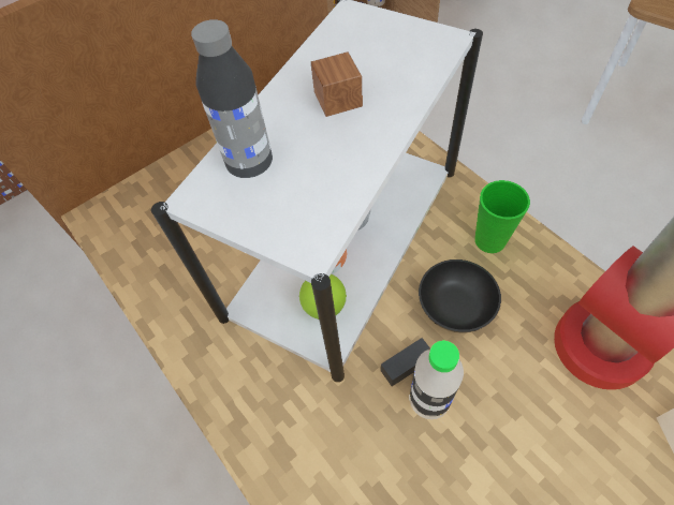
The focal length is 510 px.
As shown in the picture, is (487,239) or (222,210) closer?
(222,210)

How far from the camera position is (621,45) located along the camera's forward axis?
1602mm

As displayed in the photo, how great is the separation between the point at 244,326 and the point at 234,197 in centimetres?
26.2

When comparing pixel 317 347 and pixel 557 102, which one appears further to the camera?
pixel 557 102

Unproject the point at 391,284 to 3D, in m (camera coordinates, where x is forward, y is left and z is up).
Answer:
(0.752, -0.080, -0.047)

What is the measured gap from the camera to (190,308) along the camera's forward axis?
752 millimetres

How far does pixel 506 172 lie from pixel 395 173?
1076 mm

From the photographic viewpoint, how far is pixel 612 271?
0.552 metres

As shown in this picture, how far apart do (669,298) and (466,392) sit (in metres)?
0.265

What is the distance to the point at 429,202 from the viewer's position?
81.2 centimetres

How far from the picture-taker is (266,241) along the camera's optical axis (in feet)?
1.597

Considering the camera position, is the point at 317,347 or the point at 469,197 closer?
the point at 317,347

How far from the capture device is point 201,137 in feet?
3.066

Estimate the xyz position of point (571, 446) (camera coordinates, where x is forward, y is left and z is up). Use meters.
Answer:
(0.621, -0.284, -0.236)

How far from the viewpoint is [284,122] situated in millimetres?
569

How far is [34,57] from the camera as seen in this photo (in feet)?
2.200

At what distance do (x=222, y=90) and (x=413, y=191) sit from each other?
0.449m
